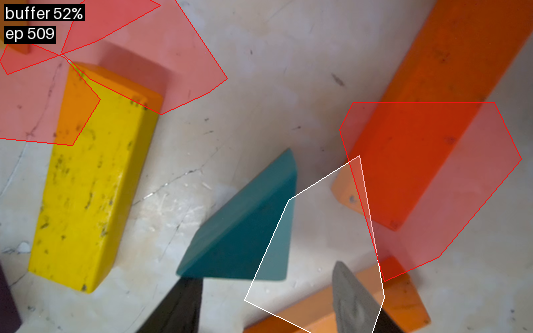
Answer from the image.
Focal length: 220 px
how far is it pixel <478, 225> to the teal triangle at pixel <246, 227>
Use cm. 11.7 cm
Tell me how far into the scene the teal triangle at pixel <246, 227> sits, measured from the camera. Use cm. 8.1 cm
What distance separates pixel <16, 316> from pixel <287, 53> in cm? 18.5 cm
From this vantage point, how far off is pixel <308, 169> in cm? 10.5 cm
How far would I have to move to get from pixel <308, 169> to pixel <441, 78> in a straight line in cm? 6.1 cm
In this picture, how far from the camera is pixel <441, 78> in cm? 8.5 cm
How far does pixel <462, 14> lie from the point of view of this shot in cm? 8.0 cm
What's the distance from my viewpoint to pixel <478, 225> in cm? 11.5 cm
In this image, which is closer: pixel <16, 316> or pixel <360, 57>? pixel <360, 57>
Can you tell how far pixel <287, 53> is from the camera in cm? 9.1 cm
